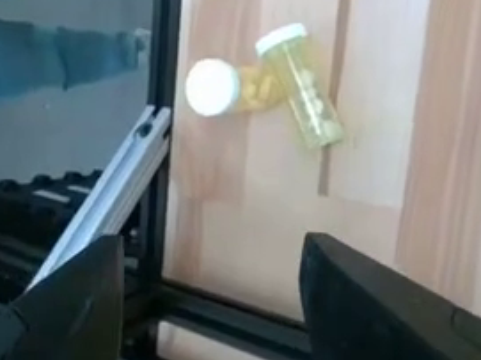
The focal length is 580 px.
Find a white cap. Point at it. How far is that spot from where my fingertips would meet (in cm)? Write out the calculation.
Where the fingertips would meet: pixel (213, 259), depth ≈ 10.9 cm
White cap: pixel (213, 77), depth ≈ 27.2 cm
Forward = object depth - fingertip depth = 27.2 - 10.9 = 16.3 cm
Right of the fingertips ≈ 1.6 cm
Down from the fingertips ≈ -5.8 cm
Total distance = √(forward² + right² + down²) = √(16.3² + 1.6² + (-5.8)²) = 17.4 cm
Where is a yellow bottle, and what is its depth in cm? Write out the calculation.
Location: (284, 45)
Edges: (277, 29), (320, 147)
Apparent span = √((320 - 277)² + (147 - 29)²) = 126 px
Real span ≈ 6.5 cm
Depth = focal length × real span / apparent span = 580 × 6.5 / 126 = 29.9 cm
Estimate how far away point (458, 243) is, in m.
0.270
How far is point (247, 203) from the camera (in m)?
0.337
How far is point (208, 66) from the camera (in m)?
0.273
